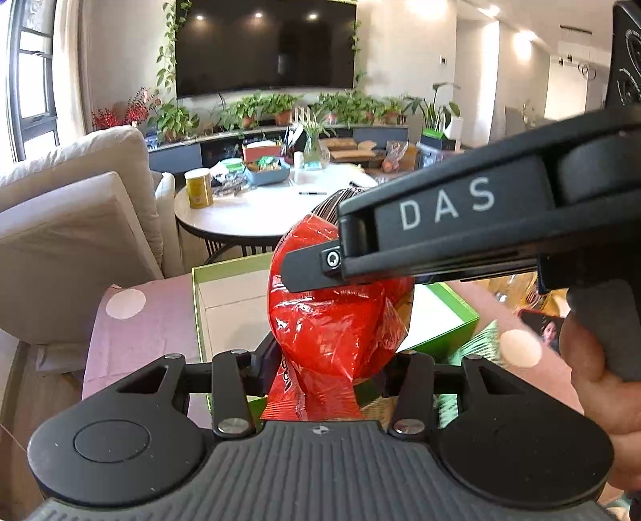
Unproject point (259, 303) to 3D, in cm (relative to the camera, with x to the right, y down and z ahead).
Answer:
(-7.7, 4.3, 37.6)

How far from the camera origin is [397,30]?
7.336 feet

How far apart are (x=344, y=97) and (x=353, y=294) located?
2.760 m

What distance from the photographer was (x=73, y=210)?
34.1cm

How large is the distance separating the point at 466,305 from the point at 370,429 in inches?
11.00

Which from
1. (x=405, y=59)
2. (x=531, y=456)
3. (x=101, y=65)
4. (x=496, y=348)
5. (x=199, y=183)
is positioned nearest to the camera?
(x=531, y=456)

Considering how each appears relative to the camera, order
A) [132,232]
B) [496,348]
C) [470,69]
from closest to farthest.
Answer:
[496,348]
[132,232]
[470,69]

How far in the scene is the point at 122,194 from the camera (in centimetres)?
40.8

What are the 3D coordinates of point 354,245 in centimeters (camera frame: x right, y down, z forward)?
(0.8, -0.6, 7.1)

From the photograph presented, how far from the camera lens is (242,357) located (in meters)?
0.104

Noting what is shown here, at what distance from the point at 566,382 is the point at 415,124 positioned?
3083mm

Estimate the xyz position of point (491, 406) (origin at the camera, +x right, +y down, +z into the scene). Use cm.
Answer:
(4.4, 3.5, 6.2)

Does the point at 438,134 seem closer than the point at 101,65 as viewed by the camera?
No

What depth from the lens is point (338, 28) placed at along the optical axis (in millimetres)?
2035

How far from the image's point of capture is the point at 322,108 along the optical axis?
7.732ft

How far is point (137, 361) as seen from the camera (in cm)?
30.2

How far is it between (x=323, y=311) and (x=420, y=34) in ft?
11.553

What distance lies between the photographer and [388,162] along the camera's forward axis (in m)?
2.571

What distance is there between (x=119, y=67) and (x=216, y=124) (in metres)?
0.999

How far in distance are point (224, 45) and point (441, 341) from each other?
2.525 m

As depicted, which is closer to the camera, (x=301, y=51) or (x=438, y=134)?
(x=301, y=51)

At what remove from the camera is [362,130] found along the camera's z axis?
2.503 metres

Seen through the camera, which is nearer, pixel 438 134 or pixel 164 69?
pixel 164 69
